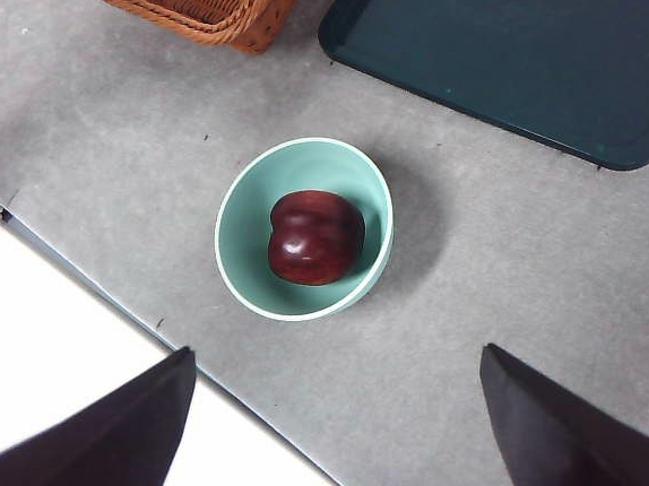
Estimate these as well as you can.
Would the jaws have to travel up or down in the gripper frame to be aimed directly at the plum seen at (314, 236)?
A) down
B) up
A
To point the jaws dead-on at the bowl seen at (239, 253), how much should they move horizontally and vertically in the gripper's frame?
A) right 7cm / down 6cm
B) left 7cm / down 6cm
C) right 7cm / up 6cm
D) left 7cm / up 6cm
B
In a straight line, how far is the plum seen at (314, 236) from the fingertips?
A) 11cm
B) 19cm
B
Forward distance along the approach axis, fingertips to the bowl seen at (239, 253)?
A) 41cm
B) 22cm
B
